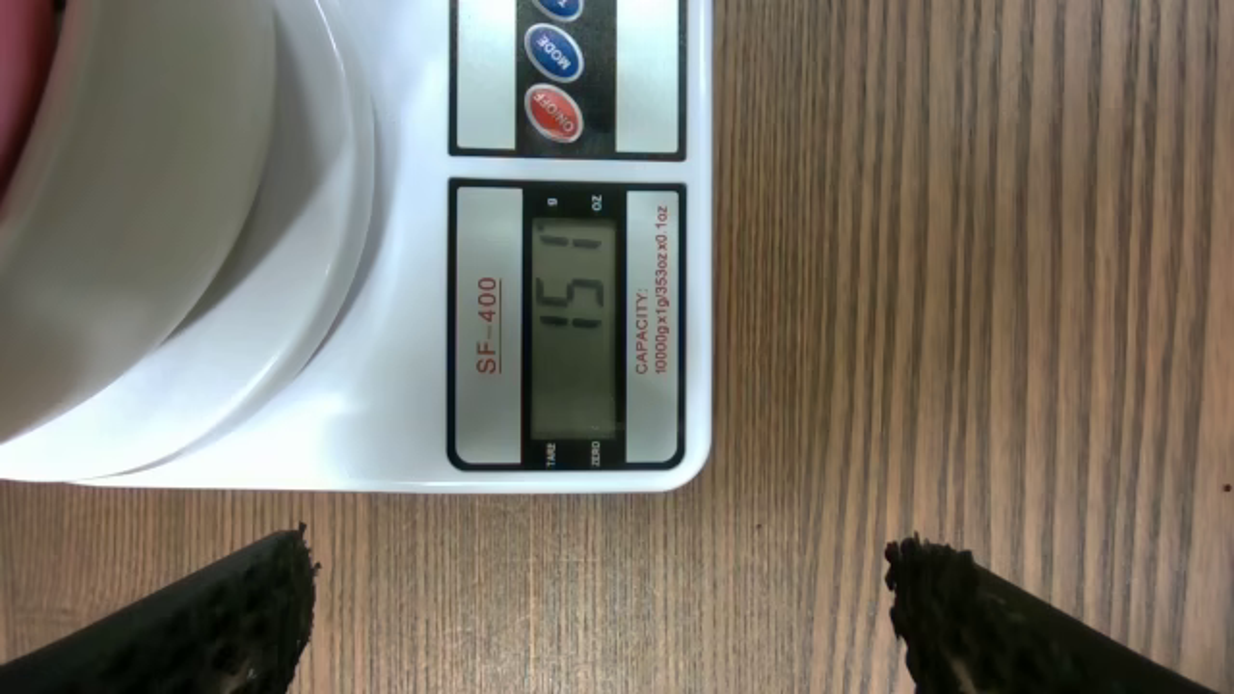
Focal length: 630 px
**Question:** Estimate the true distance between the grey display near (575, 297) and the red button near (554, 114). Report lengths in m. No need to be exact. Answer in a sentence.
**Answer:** The Euclidean distance from the grey display near (575, 297) to the red button near (554, 114) measures 0.04 m.

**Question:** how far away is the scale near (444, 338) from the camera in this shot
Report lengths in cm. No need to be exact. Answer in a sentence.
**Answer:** Looking through the camera, the scale near (444, 338) is about 15 cm away.

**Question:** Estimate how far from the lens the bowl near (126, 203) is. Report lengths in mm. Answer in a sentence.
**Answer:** In this image, the depth of the bowl near (126, 203) is roughly 70 mm.

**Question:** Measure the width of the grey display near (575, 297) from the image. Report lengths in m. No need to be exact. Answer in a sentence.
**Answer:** The real width of the grey display near (575, 297) is roughly 0.02 m.

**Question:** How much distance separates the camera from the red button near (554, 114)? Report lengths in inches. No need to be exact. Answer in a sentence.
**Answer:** The red button near (554, 114) appears at a camera distance of 6 in.

